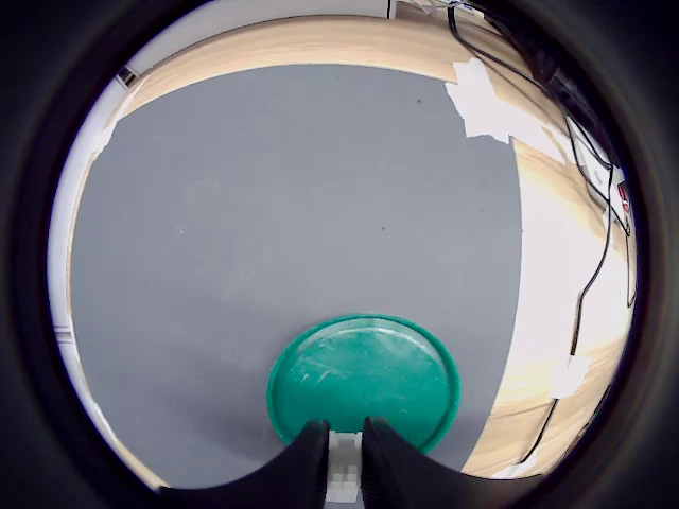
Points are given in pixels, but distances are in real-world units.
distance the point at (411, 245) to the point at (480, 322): 5 centimeters.
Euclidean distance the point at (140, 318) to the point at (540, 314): 23 centimeters.
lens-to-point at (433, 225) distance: 13 centimeters.
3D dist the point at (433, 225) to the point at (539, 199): 7 centimeters.
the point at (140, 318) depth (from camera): 13 centimeters.
